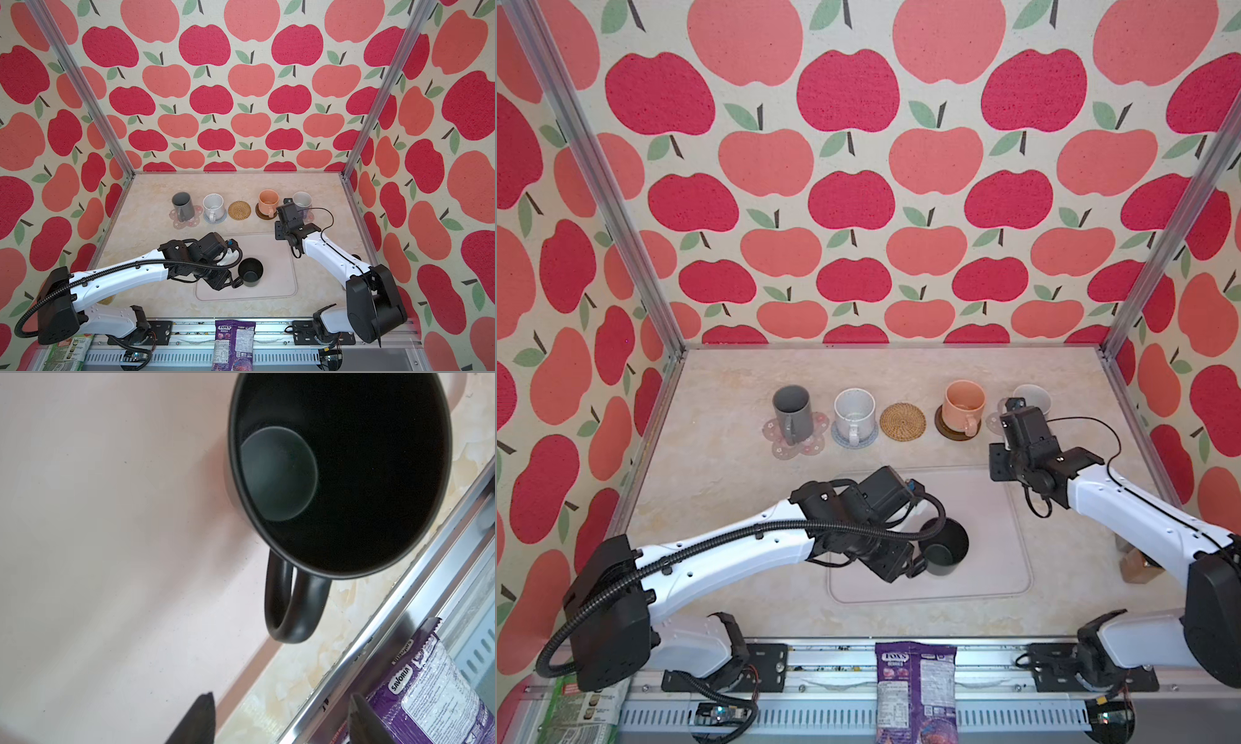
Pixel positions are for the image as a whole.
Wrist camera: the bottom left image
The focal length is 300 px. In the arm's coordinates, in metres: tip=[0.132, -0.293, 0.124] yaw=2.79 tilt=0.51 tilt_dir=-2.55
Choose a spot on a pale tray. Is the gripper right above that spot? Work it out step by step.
Pale tray: at (45, 460)
Where the gripper would land: (232, 609)
Gap right in the image ≈ -0.100 m
Gap up in the image ≈ 0.086 m
Image right, in the arm's axes = (cos(yaw), sin(yaw)) = (cos(2.79), sin(2.79)) = (-0.939, 0.344)
Image up, in the arm's axes = (-sin(yaw), cos(yaw)) = (-0.344, -0.939)
Move = gap right × image right + gap up × image up = -0.100 × (-0.939, 0.344) + 0.086 × (-0.344, -0.939) = (0.064, -0.115) m
New position = tip + move = (0.132, -0.293) + (0.064, -0.115) = (0.196, -0.408) m
Distance to move = √(0.064² + (-0.115)²) = 0.132 m
Lined up (within 0.02 m)? 0.132 ≥ 0.02, so no
